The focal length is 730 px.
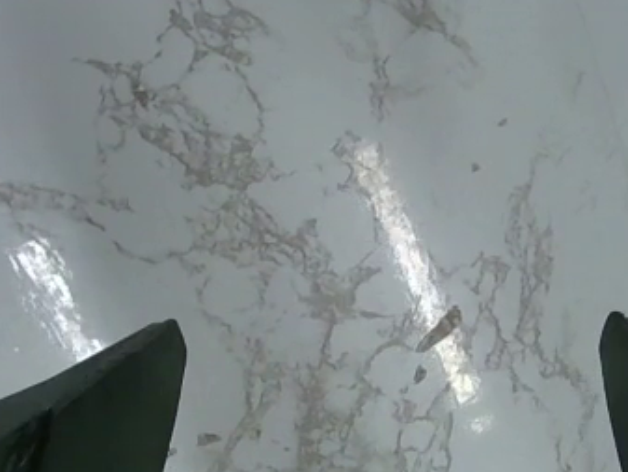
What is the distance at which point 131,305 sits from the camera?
0.920 feet

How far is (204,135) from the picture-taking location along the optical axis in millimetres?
277

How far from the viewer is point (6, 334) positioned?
27.2 centimetres

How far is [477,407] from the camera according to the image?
0.32 meters

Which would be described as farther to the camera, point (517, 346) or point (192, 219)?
point (517, 346)

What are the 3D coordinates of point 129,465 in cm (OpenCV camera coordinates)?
(-3.0, 3.8, 12.4)

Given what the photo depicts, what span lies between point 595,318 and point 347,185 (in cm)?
13.8

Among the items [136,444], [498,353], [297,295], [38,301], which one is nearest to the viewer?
[136,444]

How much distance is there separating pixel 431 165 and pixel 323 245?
5.6cm

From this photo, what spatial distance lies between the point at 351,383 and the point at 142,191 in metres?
0.12

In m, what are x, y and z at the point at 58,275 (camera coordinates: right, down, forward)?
(-0.091, 0.014, 0.273)

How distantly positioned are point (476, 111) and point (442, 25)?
3.7 cm

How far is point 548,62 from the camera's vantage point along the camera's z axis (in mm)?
305

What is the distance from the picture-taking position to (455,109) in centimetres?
29.8

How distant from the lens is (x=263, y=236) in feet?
0.94

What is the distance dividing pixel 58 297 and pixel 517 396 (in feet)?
0.66

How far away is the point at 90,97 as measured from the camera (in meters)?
0.27

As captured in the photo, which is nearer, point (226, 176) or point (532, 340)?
point (226, 176)

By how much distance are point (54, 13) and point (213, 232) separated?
92 millimetres

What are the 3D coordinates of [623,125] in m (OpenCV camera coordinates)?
(0.140, -0.050, 0.318)

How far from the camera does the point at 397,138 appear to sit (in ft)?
0.97

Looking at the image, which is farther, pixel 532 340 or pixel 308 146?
pixel 532 340

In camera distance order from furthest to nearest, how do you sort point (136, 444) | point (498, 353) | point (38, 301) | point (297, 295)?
1. point (498, 353)
2. point (297, 295)
3. point (38, 301)
4. point (136, 444)
